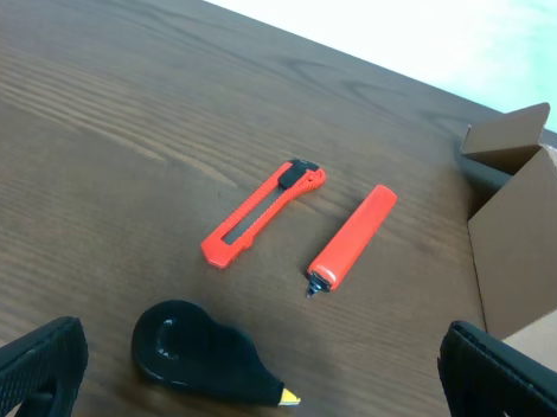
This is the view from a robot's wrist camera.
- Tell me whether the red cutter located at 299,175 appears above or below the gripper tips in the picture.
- above
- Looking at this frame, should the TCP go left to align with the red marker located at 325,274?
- no
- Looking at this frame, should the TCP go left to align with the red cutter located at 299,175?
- no
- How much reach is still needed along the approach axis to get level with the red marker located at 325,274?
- 13.6 cm
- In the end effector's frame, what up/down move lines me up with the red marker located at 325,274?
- 8.0 cm down
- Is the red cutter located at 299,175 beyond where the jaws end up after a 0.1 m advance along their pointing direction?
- yes
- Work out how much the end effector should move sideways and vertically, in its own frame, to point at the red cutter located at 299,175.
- 3.2 cm right / 5.0 cm down
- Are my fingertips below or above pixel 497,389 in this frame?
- above
